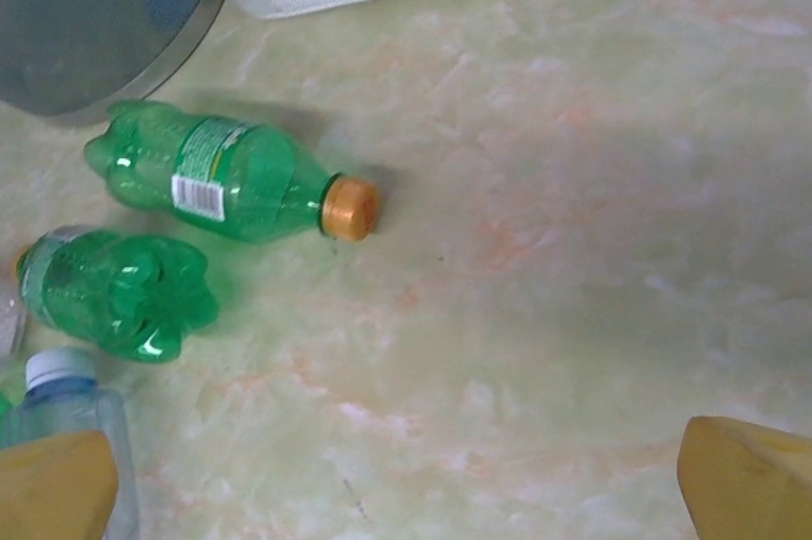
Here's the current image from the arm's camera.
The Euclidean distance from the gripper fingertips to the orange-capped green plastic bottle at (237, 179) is 0.197 meters.
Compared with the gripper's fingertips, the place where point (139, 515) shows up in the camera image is lower.
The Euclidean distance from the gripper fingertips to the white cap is 0.262 meters.
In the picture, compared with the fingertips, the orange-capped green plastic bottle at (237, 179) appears higher.
